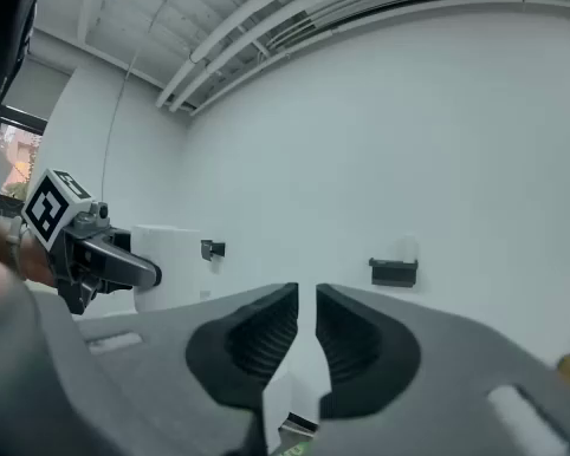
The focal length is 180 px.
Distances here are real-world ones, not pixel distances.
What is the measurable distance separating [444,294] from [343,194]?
1.994 ft

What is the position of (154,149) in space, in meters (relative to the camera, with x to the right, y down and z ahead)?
(-1.558, -0.853, 1.724)

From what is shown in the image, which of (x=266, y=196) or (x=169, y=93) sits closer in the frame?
(x=266, y=196)

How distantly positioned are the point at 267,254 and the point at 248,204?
355 mm

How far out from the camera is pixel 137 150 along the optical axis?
1.582 metres

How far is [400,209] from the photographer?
0.652 meters

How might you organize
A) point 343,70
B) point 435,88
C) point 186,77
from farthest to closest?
point 186,77, point 343,70, point 435,88

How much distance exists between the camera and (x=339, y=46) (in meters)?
0.839

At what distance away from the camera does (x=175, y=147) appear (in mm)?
1922

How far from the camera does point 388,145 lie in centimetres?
68.2

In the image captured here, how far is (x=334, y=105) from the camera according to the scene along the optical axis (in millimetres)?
851

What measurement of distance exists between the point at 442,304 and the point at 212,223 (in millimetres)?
1490

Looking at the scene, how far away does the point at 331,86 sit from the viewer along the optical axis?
86.4 cm

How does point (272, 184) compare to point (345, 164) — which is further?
point (272, 184)

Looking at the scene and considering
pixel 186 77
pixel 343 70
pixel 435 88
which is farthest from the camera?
pixel 186 77

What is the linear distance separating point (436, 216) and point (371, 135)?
48.3 cm

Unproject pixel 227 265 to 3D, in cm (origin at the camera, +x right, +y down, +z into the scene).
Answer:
(-39.7, 26.4, 123.5)

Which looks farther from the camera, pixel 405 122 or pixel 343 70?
pixel 343 70

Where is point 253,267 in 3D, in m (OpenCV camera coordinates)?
(-0.190, 0.242, 1.091)

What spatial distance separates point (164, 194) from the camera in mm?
1873

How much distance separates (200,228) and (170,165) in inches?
42.20

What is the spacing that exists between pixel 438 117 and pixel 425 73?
30.2cm

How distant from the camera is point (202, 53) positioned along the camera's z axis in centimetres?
98.8
